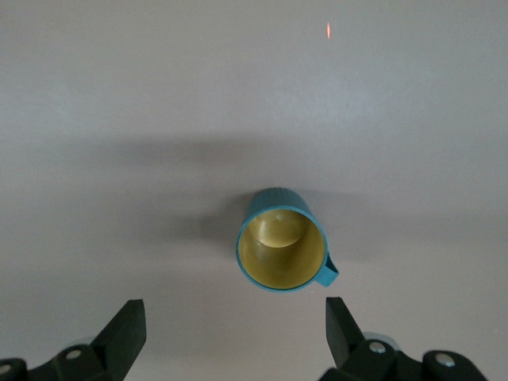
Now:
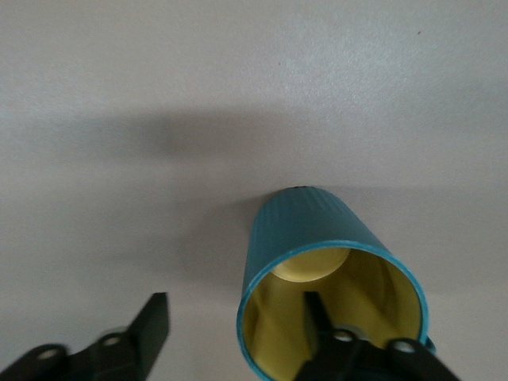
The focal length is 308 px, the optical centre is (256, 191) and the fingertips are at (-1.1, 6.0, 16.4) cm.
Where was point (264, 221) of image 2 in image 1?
[253, 203]
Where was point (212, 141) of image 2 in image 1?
[227, 157]
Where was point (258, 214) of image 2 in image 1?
[251, 201]
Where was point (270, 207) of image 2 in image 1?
[257, 197]
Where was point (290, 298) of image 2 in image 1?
[266, 253]
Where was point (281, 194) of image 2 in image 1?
[265, 190]
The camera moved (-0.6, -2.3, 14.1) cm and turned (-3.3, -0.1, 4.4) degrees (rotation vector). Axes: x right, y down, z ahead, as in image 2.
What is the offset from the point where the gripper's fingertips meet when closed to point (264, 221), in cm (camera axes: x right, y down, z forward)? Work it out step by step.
In image 1: (253, 203)
Lens distortion: small
Without the rotation = (253, 203) rotated by (3.3, 0.1, -4.4) degrees = (254, 185)
Parallax in y = 185 - 221 = -36 px
Pixels from centre = 185 - 191 = -6 px
Depth = (focal length · move down - pixels from centre · move ahead) / parallax = (308 · (-2.3) - (-6) · 14.1) / (-36) = (-708.4 - (-84.6)) / (-36) = -623.8 / (-36) = 17.3 cm
Right of the camera = (x - centre x) · depth / focal length = (264 - 256) · 17.3 / 308 = 0.4 cm
Down from the camera = (y - centre y) · depth / focal length = (221 - 191) · 17.3 / 308 = 1.7 cm
From the fingertips = (right, down, depth) - fingertips = (0.4, 1.7, 17.3) - (-1.1, 6.0, 16.4) = (1.5, -4.3, 0.9) cm
Between the fingers? no
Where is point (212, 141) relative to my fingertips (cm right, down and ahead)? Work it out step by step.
In image 1: (227, 157)
Lens distortion: small, but the parallax is too slight for a reliable depth
Depth ≈ 19.9 cm
Right of the camera = (x - centre x) · depth / focal length = (212 - 256) · 19.9 / 308 = -2.8 cm
Down from the camera = (y - centre y) · depth / focal length = (141 - 191) · 19.9 / 308 = -3.2 cm
From the fingertips = (right, down, depth) - fingertips = (-2.8, -3.2, 19.9) - (-1.1, 6.0, 16.4) = (-1.7, -9.2, 3.5) cm
Between the fingers? no
